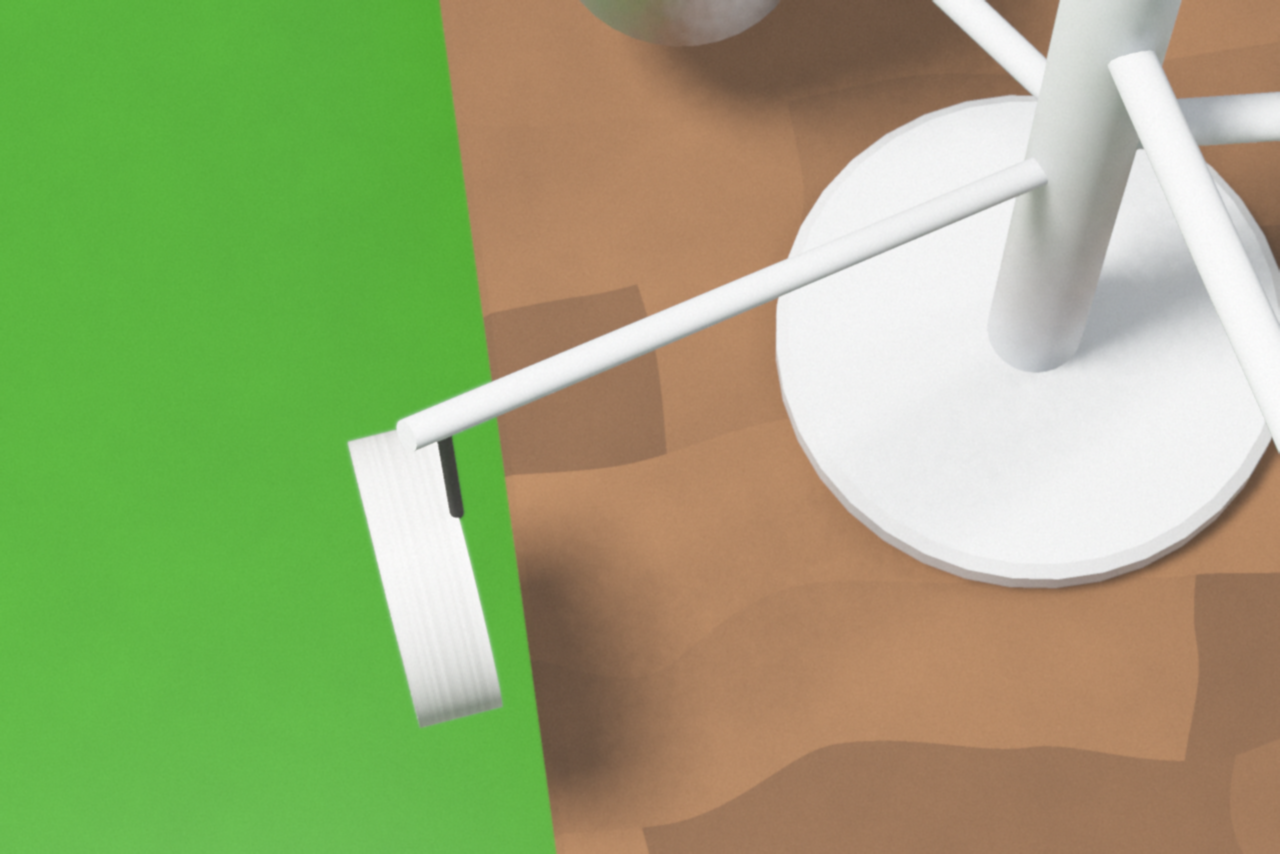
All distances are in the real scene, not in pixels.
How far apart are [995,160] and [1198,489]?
0.330ft

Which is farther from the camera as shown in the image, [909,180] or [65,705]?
[65,705]

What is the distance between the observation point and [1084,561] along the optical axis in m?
0.97

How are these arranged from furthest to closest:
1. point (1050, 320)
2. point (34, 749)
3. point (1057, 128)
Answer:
point (34, 749) → point (1050, 320) → point (1057, 128)

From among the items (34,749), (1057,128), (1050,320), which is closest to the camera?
(1057,128)

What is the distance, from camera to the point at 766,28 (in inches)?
40.67

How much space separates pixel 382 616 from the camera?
5.761 ft

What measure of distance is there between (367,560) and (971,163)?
0.80 meters

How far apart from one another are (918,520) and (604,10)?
149 mm

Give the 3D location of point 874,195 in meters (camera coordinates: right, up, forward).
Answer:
(0.060, 0.059, 1.003)

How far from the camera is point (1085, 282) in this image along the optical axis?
932 mm

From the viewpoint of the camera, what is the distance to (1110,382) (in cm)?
98.6

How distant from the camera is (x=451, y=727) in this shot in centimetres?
173.9

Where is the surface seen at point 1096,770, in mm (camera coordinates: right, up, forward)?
(112, -85, 969)

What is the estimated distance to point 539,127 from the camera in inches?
40.33

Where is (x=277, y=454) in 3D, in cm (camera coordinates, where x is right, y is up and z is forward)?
(-16.4, -1.2, 178.0)

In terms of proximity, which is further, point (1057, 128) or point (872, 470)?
point (872, 470)

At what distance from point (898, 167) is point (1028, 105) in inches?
1.49

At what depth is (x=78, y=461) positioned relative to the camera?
1780mm

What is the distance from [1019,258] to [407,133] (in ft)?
3.05

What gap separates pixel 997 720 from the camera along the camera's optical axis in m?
0.97

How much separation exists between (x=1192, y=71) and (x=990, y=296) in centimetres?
8.9

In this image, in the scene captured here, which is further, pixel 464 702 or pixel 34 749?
pixel 34 749
